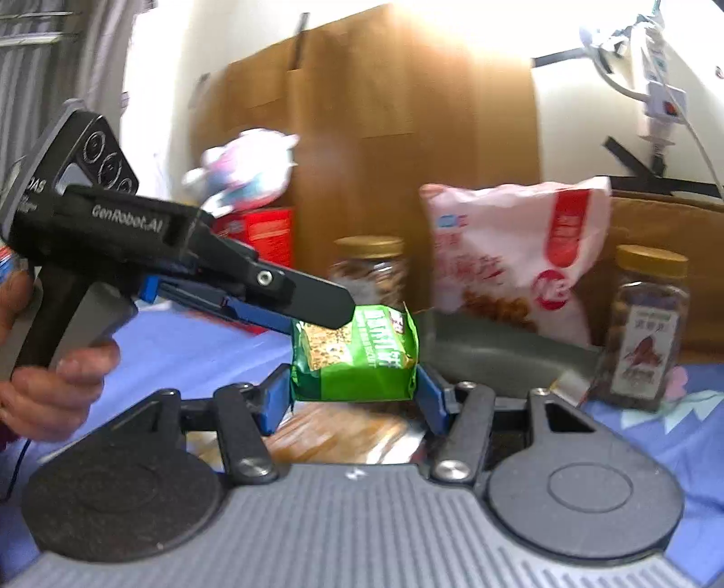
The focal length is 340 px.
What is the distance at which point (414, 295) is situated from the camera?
48.7 cm

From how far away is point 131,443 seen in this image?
0.055 m

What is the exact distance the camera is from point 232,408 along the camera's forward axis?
79mm

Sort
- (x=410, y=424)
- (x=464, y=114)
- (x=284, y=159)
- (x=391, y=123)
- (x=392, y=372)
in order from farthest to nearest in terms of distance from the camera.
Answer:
(x=284, y=159) > (x=391, y=123) > (x=464, y=114) > (x=410, y=424) > (x=392, y=372)

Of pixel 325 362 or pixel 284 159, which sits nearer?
pixel 325 362

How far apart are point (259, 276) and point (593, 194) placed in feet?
1.146

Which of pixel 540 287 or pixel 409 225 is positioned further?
pixel 409 225

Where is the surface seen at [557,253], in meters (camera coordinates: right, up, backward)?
(0.215, 0.040, -0.311)

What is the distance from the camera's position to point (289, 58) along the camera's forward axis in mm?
509

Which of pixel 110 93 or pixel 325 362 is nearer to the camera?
pixel 325 362

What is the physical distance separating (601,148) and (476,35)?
0.224m

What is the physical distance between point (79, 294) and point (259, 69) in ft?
2.041

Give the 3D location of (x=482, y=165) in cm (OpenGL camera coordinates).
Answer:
(16.6, 16.5, -39.6)

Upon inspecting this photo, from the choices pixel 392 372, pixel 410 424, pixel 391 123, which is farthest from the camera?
pixel 391 123

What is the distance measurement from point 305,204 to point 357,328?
459 millimetres

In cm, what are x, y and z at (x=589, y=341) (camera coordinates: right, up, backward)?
(26.9, -5.7, -31.4)

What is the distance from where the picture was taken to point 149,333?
48.5 centimetres

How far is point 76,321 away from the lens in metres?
0.120

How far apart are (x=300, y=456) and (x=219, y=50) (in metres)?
0.838

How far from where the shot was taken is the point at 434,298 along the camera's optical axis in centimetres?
43.0

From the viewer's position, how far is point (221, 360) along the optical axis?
414 millimetres

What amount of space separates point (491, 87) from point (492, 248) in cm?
22.1

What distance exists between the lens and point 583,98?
300 millimetres
